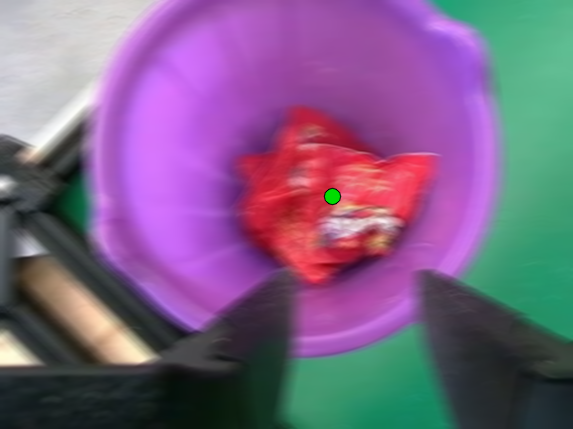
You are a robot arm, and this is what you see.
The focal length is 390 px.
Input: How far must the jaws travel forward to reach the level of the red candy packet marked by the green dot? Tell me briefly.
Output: Around 0.118 m to go.
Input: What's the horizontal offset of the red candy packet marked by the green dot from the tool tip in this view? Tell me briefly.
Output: Approximately 0.005 m left.
